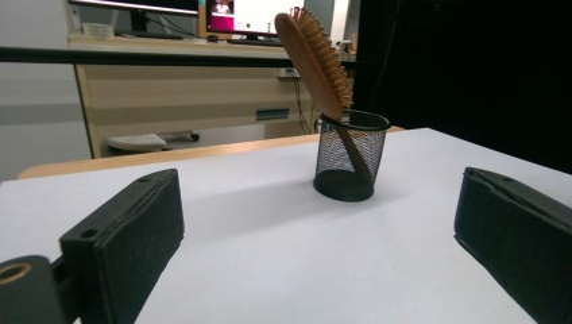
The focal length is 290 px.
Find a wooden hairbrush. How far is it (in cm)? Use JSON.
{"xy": [304, 39], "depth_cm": 28.3}
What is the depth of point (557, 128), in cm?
111.2
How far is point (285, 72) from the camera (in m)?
1.625
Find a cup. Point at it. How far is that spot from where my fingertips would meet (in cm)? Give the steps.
Where the fingertips would meet: at (311, 181), depth ~ 11.4 cm
Cup: at (352, 137), depth ~ 33.8 cm
Forward = object depth - fingertip depth = 33.8 - 11.4 = 22.4 cm
Right of the fingertips ~ 6.7 cm
Down from the fingertips ~ -3.6 cm
Total distance = sqrt(forward**2 + right**2 + down**2) = sqrt(22.4**2 + 6.7**2 + (-3.6)**2) = 23.7 cm
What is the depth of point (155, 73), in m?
1.316
